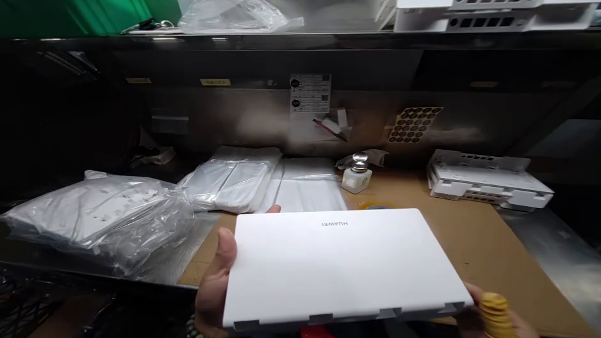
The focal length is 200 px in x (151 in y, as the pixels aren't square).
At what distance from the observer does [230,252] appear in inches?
7.21

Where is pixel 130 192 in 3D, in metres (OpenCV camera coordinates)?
(-0.329, 0.060, 0.389)

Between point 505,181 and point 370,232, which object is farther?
point 505,181

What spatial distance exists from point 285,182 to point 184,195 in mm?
254

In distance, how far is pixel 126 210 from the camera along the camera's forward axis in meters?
0.33

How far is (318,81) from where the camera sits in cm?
50.0

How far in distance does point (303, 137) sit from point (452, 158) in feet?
1.43

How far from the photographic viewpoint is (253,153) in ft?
2.19

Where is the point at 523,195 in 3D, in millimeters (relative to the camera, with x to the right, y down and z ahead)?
(517, 81, 446)

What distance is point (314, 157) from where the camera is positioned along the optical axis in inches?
26.42

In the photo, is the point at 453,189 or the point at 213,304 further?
the point at 453,189

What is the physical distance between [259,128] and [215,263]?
60.0cm

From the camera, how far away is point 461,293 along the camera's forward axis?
0.550 ft

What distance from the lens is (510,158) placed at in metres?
0.53

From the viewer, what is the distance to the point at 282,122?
68.0cm

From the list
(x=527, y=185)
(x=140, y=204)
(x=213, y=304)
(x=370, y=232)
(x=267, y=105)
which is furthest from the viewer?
(x=267, y=105)

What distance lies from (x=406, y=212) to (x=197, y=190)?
0.46 metres

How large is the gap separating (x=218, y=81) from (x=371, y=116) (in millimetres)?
402

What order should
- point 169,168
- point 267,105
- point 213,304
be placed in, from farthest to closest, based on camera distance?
point 169,168
point 267,105
point 213,304

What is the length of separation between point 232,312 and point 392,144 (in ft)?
2.02

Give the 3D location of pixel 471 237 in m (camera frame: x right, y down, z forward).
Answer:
(0.482, 0.251, 0.522)

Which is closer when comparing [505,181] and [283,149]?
[505,181]

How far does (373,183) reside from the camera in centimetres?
56.4
